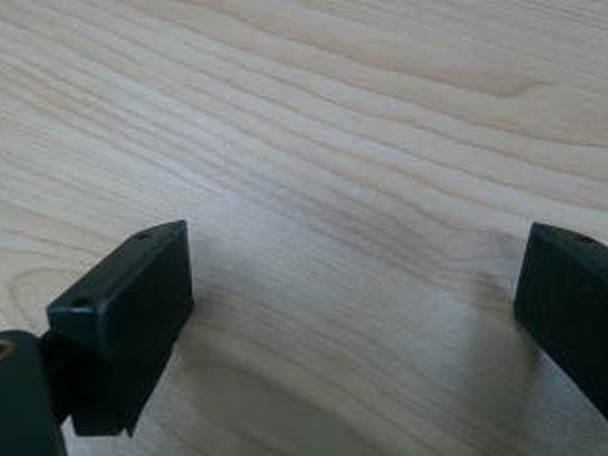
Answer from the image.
* **true distance point (x=382, y=405) to point (x=455, y=434):** 2.0 cm
* **depth separation point (x=348, y=367) to point (x=80, y=73):** 4.1 cm
* **estimated 3D distance, point (x=352, y=405) to point (x=318, y=204):** 6.1 cm
* **point (x=455, y=434) vs point (x=94, y=170) nearer camera:** Point (x=455, y=434)
* **point (x=352, y=405) camera range:** 11.0 cm
